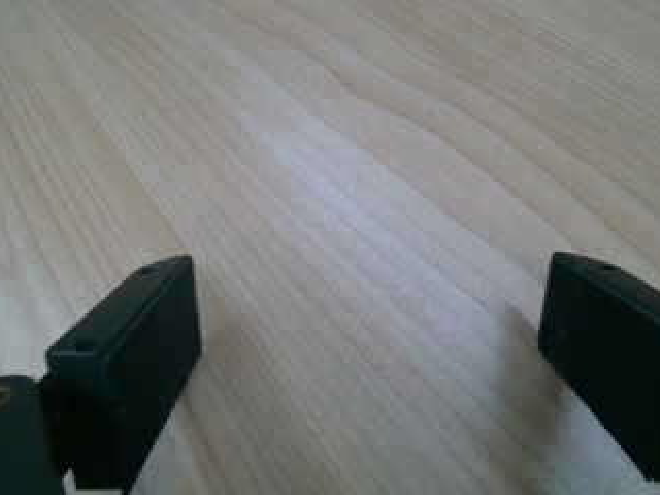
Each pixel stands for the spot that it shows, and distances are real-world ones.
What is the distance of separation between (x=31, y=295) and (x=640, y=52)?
0.655ft

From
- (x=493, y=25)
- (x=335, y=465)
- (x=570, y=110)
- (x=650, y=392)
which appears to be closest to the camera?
(x=650, y=392)

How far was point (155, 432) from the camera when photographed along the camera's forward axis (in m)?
0.069

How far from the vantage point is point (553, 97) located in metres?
0.141

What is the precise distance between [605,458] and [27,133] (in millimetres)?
171

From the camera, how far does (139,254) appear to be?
113mm

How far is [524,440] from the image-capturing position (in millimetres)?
92

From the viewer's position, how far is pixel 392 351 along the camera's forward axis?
0.333 ft

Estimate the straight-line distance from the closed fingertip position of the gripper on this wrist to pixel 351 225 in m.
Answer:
0.014

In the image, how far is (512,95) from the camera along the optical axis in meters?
0.141

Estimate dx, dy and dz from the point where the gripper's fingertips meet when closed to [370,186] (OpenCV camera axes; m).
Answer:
(0.002, -0.023, 0.012)

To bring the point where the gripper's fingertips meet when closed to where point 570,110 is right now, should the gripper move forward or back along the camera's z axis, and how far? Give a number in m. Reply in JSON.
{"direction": "forward", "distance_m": 0.026}

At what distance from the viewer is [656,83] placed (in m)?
0.144

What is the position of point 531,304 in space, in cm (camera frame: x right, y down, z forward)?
(4.8, 1.4, 10.7)

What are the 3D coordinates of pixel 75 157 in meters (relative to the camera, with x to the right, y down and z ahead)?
(-0.073, -0.026, 0.128)

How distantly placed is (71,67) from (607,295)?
16.5 centimetres

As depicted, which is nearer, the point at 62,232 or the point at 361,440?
the point at 361,440

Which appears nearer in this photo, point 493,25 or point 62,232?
point 62,232

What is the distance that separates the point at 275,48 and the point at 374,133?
0.050 m

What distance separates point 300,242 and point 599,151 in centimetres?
9.2

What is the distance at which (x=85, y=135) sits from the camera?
13.2 cm

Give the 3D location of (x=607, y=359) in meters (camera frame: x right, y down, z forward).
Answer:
(0.045, 0.018, 0.072)

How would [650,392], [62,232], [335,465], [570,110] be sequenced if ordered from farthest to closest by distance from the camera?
[570,110], [62,232], [335,465], [650,392]

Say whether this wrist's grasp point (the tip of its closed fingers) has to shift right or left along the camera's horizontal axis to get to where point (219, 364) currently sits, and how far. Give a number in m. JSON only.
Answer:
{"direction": "left", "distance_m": 0.034}

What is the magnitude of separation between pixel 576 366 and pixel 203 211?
0.304 feet

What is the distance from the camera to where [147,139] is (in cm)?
13.2

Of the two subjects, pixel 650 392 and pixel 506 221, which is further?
pixel 506 221
